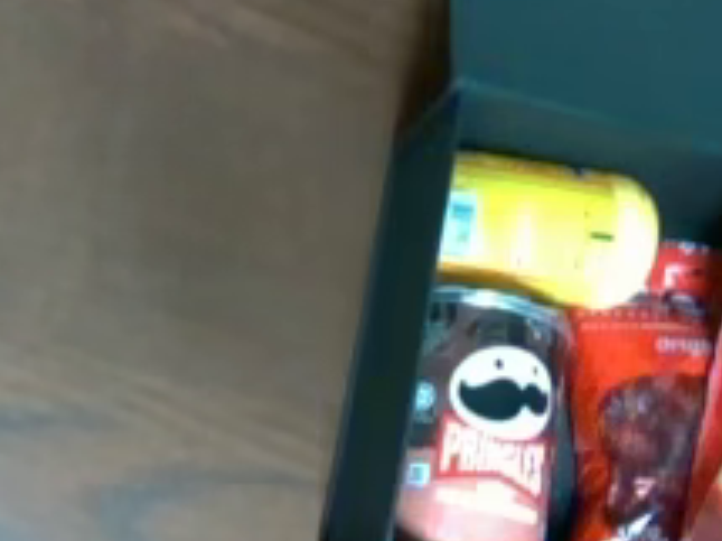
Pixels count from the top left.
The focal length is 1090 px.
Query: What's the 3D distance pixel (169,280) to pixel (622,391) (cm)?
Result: 19.4 cm.
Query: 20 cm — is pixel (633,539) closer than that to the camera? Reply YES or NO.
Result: NO.
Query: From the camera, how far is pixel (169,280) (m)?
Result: 0.476 m.
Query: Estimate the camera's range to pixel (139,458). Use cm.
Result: 45.7 cm.
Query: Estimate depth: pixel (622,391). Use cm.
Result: 48.8 cm.
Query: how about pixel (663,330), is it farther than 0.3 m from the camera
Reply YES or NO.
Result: YES.
